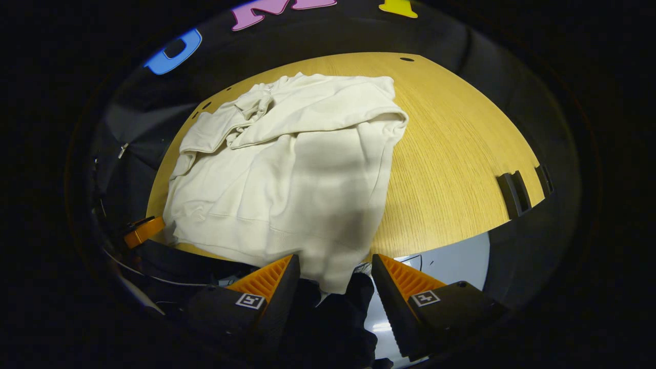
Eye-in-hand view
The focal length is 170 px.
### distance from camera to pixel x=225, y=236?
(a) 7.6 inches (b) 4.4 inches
(a) 7.6 inches

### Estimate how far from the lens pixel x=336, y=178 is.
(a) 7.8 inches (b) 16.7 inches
(a) 7.8 inches

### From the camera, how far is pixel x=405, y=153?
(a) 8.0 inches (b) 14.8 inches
(a) 8.0 inches

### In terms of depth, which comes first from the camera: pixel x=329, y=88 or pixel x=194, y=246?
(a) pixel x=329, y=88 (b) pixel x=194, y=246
(b) pixel x=194, y=246

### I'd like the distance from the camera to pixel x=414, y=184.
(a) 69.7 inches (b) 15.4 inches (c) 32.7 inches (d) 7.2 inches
(d) 7.2 inches

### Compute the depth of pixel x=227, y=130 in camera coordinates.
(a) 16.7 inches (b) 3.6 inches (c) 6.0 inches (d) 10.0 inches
(d) 10.0 inches

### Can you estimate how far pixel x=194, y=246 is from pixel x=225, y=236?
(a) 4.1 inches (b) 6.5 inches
(a) 4.1 inches

